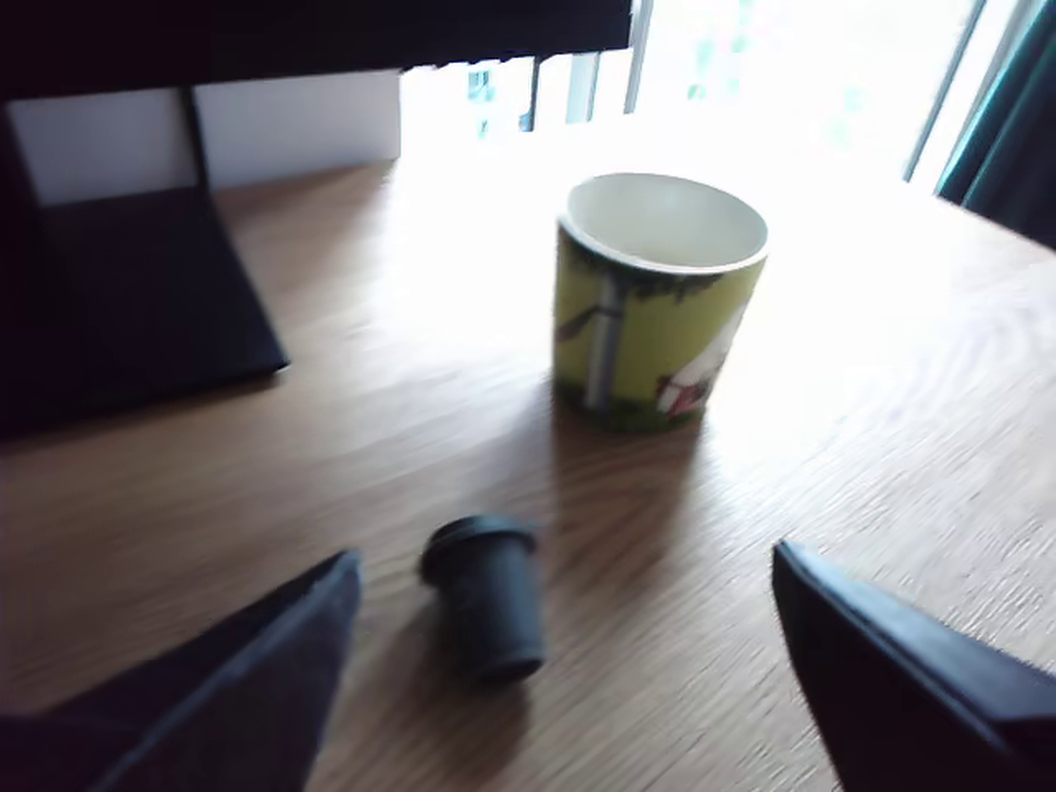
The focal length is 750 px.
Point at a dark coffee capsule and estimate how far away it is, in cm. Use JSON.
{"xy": [489, 596], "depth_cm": 21.4}
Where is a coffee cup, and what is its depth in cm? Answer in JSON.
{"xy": [659, 299], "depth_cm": 26.1}
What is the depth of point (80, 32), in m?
0.25
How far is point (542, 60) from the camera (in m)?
0.34
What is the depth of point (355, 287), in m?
0.38
